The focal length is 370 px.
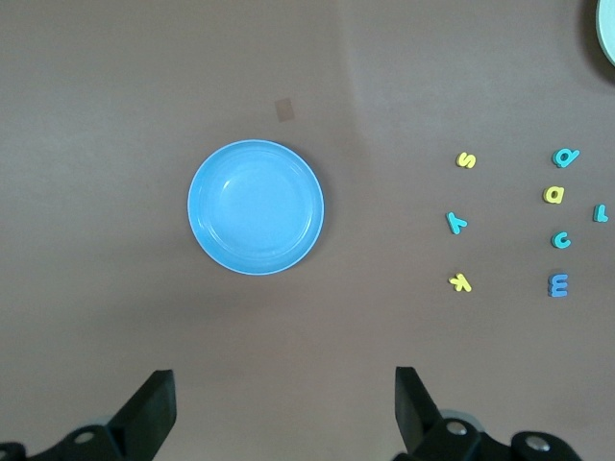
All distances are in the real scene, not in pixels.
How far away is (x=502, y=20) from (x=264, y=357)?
0.614m

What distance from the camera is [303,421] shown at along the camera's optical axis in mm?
635

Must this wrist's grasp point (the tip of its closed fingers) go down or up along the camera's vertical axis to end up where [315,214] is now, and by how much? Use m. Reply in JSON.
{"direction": "up", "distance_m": 0.092}

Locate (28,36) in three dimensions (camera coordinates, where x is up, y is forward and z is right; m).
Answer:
(0.279, 0.522, -0.398)

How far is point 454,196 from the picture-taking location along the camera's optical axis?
22.01 inches

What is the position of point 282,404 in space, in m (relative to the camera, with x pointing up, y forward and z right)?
(-0.289, 0.629, -0.047)

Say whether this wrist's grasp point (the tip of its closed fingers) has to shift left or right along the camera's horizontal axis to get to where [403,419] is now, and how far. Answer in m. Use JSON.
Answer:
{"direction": "right", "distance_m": 0.044}

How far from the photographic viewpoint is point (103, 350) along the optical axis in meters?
0.613

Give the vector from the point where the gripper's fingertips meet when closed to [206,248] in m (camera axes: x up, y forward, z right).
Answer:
(0.042, 0.390, -0.145)

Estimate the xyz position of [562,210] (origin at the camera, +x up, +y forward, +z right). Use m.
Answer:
(0.036, 0.561, 0.383)

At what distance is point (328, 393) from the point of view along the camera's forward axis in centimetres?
62.4

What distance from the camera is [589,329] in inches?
23.51

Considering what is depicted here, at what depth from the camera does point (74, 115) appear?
1.777ft

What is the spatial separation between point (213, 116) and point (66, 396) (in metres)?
0.534

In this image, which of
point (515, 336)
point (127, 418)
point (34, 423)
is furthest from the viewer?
point (34, 423)

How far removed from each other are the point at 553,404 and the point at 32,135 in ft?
3.062

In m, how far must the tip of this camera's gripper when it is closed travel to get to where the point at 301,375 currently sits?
0.485

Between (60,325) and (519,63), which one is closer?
(519,63)

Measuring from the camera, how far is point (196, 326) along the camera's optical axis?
1.979 ft

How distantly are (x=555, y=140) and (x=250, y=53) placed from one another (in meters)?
0.461

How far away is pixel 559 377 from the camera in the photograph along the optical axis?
2.013 ft

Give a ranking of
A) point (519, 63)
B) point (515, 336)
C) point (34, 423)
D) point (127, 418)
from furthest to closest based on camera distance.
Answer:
1. point (34, 423)
2. point (515, 336)
3. point (519, 63)
4. point (127, 418)

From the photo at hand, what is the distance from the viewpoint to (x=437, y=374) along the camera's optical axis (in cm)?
61.5

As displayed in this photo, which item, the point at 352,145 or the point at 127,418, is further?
the point at 352,145

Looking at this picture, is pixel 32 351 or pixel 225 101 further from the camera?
pixel 32 351

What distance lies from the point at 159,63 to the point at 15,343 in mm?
512

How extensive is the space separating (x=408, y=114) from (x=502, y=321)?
0.360 meters
